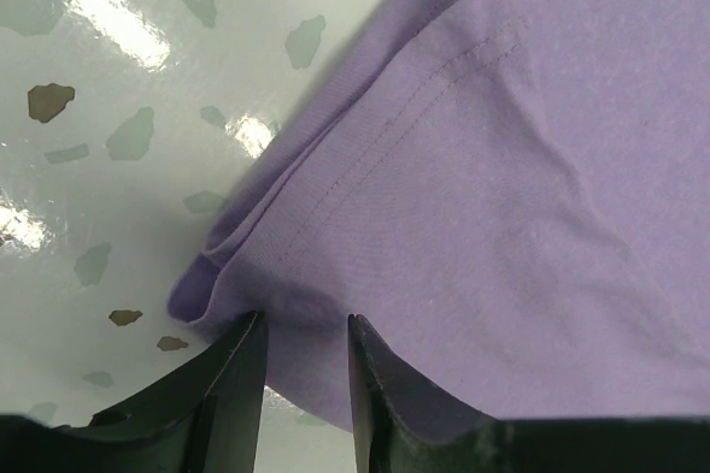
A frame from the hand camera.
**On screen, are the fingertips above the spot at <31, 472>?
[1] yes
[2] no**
1

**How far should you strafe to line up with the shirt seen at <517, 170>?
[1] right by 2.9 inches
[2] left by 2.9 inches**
1

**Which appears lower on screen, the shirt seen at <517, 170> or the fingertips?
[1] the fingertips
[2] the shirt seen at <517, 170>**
1

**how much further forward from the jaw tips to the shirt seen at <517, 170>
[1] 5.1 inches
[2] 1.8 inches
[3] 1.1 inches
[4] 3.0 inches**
2

